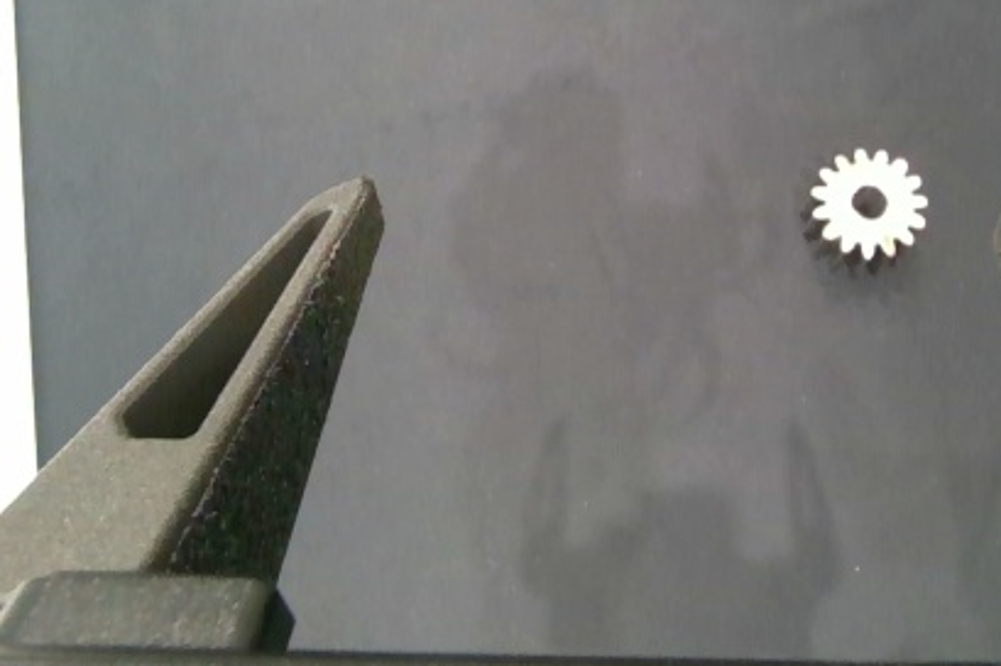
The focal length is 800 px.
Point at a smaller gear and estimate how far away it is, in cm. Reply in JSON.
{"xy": [865, 214], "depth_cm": 36.3}
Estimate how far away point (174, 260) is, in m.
0.384
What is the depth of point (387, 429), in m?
0.360
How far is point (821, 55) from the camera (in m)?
0.399
